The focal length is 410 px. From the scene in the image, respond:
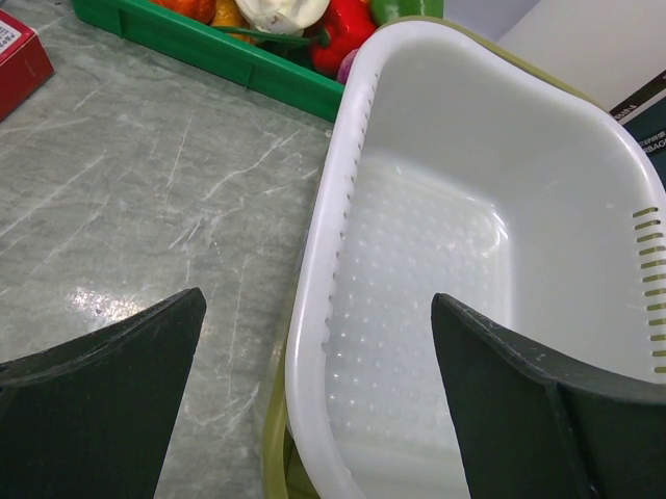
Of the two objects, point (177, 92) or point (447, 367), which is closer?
point (447, 367)

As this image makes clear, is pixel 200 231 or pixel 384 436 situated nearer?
pixel 384 436

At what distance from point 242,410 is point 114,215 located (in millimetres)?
198

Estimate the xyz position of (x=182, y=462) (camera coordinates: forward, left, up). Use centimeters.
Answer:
(31.1, 11.5, -16.2)

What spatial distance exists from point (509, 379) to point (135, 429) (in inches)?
3.51

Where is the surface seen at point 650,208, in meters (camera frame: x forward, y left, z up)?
(0.332, -0.263, 0.036)

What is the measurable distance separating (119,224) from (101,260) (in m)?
0.035

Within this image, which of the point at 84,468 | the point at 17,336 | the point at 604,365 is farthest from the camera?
the point at 604,365

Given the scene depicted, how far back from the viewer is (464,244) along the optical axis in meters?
0.429

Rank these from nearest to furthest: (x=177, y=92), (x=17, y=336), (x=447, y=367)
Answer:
(x=447, y=367), (x=17, y=336), (x=177, y=92)

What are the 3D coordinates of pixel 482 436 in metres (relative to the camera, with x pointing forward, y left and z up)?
(0.098, -0.037, -0.045)

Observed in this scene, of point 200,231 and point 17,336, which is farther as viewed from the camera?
point 200,231

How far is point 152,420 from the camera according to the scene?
0.360 feet

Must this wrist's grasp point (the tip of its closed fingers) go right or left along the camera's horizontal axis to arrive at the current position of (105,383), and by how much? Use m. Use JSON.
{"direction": "left", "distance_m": 0.043}

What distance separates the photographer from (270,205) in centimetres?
40.1

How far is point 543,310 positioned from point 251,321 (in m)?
0.278

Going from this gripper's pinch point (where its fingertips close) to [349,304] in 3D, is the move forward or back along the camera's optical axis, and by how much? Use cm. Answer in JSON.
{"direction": "forward", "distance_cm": 21.4}

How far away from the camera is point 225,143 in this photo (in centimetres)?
40.4

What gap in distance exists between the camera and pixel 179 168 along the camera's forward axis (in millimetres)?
380

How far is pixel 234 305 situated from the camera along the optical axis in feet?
1.182

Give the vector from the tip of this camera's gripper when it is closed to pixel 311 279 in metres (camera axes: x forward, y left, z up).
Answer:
(0.048, 0.004, 0.005)

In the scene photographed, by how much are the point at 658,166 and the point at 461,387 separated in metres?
0.566

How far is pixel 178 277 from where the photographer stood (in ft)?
1.151

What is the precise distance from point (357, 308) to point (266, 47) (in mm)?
278

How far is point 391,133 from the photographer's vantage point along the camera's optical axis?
37.9 cm

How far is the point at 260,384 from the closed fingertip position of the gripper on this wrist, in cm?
22.7

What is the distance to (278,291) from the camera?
14.89 inches
